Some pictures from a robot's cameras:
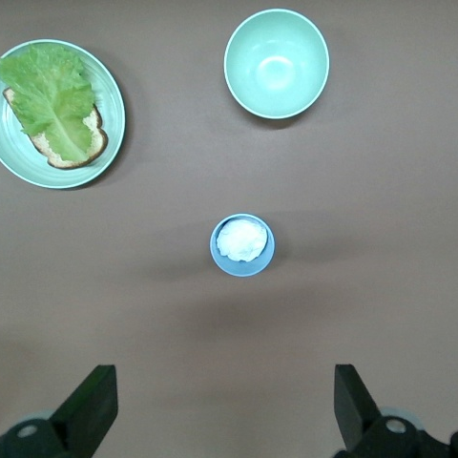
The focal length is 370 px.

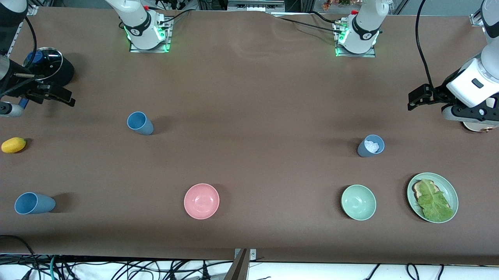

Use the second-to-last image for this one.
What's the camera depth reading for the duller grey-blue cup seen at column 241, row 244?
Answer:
53.3 centimetres
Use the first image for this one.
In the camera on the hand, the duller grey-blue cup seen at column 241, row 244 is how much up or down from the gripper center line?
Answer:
1.3 centimetres up
